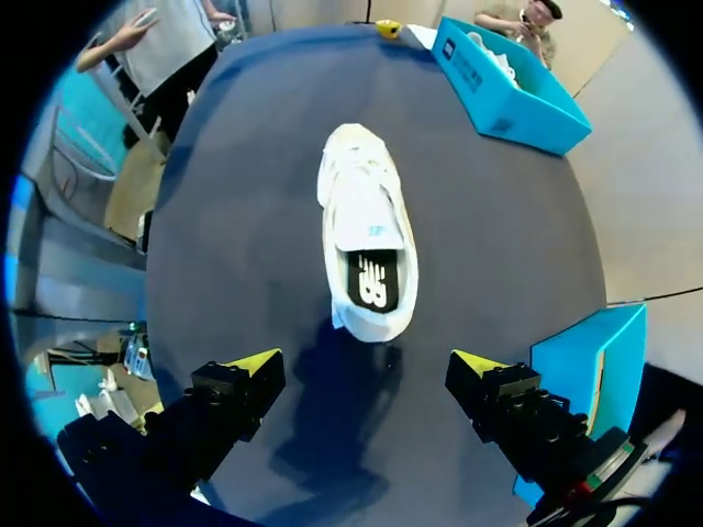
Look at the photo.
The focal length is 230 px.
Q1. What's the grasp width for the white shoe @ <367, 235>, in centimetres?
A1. Approx. 8.4 centimetres.

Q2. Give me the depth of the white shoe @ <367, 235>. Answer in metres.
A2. Approx. 0.211 metres.

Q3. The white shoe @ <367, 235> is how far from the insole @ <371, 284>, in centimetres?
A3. Approx. 6.8 centimetres.

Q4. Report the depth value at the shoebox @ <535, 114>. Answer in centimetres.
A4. Approx. 27.5 centimetres.

